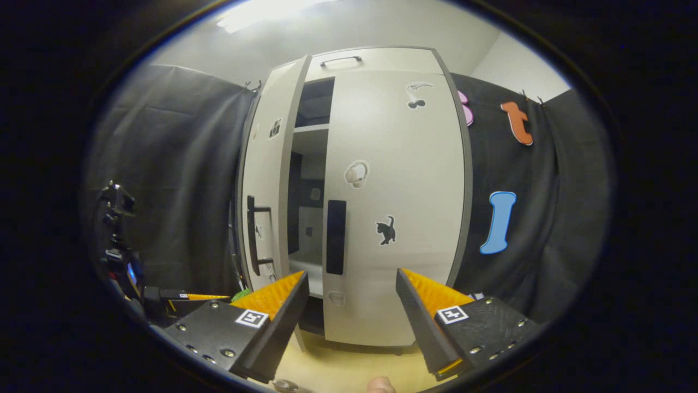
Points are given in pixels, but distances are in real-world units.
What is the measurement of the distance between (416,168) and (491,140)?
0.54m

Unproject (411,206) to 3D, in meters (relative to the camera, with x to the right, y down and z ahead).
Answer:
(0.092, 0.009, 0.252)

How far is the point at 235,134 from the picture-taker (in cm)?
64.4

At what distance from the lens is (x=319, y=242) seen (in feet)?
2.28

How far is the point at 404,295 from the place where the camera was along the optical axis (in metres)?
0.12

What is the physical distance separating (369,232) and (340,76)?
1.214ft

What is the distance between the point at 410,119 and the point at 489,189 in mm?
487

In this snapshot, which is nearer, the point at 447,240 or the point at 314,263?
the point at 447,240

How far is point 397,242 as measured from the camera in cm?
25.6

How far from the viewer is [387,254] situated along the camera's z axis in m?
0.26

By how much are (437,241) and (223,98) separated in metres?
1.03

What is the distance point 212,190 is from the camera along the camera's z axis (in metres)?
0.56

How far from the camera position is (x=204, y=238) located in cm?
49.1

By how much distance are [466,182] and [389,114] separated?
0.18 meters

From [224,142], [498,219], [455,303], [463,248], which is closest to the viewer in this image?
[455,303]

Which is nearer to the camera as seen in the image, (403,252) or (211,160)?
(403,252)

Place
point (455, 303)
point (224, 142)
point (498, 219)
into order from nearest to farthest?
point (455, 303)
point (498, 219)
point (224, 142)

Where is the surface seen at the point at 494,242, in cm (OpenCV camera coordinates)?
(55.9, 18.5, 49.2)

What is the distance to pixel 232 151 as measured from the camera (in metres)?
0.64

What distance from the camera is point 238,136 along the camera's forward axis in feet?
2.13

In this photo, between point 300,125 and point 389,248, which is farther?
point 300,125

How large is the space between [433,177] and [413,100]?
162 mm

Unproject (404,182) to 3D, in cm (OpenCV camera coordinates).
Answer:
(8.3, -3.1, 25.4)
